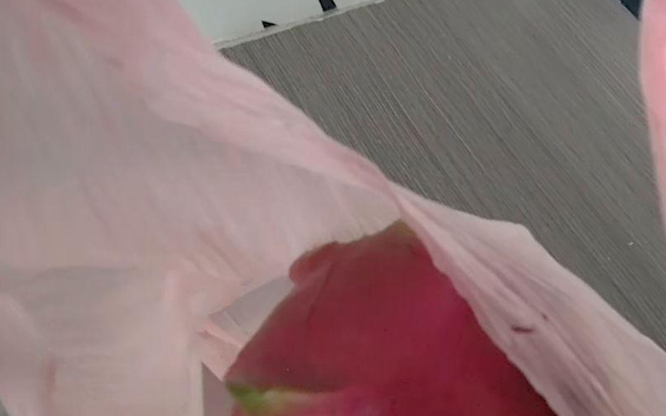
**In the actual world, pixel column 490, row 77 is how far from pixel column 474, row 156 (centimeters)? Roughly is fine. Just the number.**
8

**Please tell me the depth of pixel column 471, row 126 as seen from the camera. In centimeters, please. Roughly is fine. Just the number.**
41

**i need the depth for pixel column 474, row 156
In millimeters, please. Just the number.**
398

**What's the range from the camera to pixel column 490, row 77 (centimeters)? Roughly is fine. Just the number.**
44

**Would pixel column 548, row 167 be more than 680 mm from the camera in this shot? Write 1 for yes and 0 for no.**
0

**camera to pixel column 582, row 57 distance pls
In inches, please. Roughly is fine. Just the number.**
18

